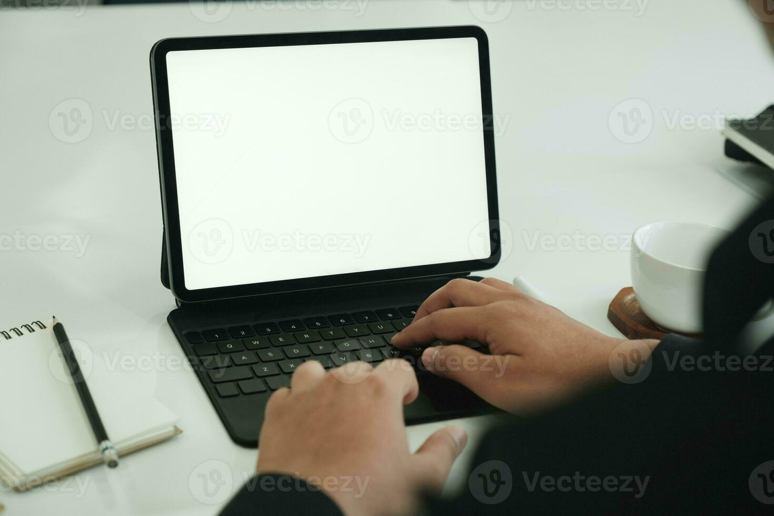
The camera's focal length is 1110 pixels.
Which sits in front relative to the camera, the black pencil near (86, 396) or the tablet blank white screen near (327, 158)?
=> the black pencil
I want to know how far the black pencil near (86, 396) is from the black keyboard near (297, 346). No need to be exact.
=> 15 cm
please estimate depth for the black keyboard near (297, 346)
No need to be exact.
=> 77 cm
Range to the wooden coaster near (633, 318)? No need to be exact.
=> 83 cm
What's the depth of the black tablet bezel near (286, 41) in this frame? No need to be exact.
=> 81 cm
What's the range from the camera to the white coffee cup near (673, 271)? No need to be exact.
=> 77 cm
